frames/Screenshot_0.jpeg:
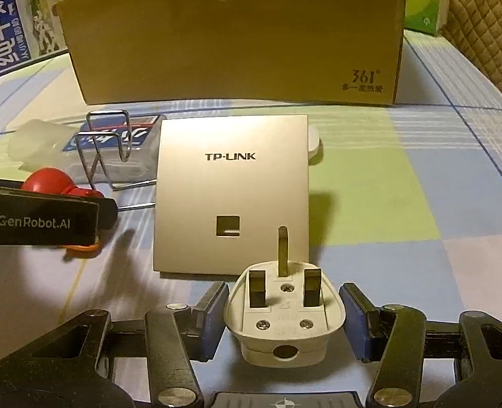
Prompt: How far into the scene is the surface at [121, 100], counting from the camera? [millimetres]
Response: 371

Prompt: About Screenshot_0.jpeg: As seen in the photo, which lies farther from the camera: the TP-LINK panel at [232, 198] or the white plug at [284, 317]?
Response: TP-LINK panel

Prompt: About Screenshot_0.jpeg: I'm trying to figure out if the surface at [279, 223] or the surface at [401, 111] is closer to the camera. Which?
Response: surface at [279, 223]

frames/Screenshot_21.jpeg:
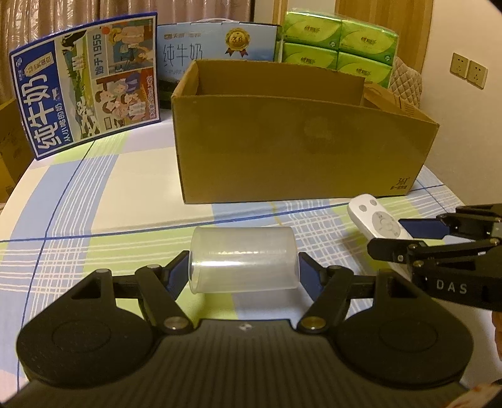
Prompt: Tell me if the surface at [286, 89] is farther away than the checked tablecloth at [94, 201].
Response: Yep.

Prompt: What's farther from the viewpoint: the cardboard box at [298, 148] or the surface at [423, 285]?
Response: cardboard box at [298, 148]

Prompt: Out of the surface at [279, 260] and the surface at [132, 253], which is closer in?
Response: surface at [279, 260]

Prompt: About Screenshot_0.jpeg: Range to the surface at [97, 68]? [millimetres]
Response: 343

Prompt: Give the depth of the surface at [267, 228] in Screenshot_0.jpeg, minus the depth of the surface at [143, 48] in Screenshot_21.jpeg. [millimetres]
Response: -124

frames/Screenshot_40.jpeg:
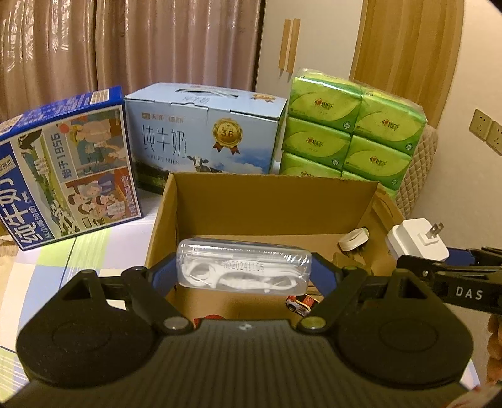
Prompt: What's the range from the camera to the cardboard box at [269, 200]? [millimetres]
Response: 345

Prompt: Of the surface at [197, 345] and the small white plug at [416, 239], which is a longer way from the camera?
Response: small white plug at [416, 239]

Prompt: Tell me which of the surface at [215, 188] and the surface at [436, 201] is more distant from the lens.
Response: surface at [436, 201]

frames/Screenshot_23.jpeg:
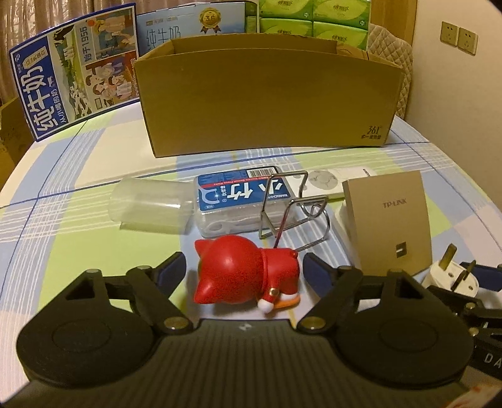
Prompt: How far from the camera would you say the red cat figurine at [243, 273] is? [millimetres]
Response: 130

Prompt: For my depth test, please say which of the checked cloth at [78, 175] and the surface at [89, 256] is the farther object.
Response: checked cloth at [78, 175]

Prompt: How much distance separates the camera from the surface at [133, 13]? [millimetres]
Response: 302

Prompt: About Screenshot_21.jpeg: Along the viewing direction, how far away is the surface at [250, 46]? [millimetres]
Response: 362

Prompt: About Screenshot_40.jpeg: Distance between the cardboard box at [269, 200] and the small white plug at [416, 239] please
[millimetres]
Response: 215

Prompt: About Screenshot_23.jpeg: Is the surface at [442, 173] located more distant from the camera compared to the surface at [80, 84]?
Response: Nope.

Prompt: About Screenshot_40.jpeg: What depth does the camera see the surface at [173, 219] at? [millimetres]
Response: 294

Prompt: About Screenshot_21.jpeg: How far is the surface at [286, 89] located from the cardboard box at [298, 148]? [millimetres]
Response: 210

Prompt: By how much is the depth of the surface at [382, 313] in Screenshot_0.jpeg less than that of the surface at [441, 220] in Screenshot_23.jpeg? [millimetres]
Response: 104

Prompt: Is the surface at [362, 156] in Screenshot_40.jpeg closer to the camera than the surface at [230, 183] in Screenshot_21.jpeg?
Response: Nope.

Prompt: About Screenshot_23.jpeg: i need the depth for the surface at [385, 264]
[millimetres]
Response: 149

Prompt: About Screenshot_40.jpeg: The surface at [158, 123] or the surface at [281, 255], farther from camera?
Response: surface at [158, 123]

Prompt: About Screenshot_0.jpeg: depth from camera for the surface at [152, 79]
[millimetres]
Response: 345

